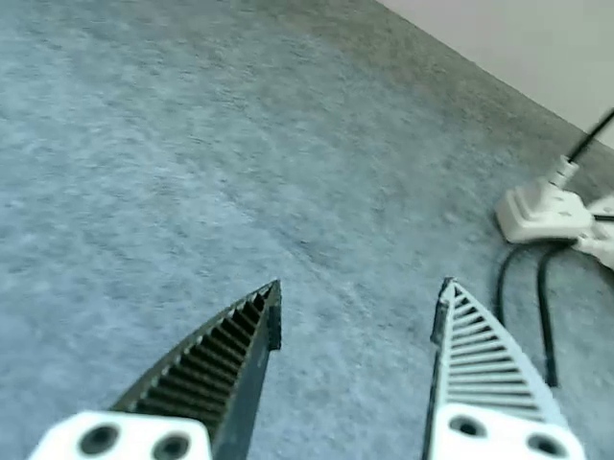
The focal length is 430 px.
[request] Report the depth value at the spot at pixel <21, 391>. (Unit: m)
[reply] 0.160
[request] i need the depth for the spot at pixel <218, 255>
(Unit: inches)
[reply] 8.6
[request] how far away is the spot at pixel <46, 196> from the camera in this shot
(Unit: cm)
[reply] 21.4
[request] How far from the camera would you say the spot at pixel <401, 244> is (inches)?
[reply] 9.9
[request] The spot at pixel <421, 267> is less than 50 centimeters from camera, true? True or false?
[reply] True
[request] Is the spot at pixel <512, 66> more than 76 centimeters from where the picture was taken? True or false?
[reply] False
